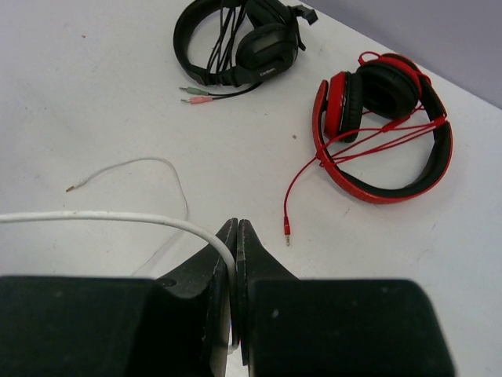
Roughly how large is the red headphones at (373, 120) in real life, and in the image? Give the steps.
Actual size ≈ 17.6 cm
Opposite edges: (341, 72), (423, 193)
Apparent size = √((423 - 341)² + (193 - 72)²) = 146 px
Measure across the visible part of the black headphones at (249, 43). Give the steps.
Actual size ≈ 19.6 cm
Opposite edges: (173, 43), (301, 43)
Apparent size = 301 - 173 = 128 px
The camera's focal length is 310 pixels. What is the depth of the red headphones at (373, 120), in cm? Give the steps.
Distance = focal length · actual size / apparent size = 310 · 17.6 / 146 = 37.4 cm
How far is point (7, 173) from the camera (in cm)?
44.7
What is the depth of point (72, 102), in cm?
48.2
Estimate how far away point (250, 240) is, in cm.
11.2
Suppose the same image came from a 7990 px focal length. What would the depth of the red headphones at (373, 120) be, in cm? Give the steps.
Distance = focal length · actual size / apparent size = 7990 · 17.6 / 146 = 963.2 cm
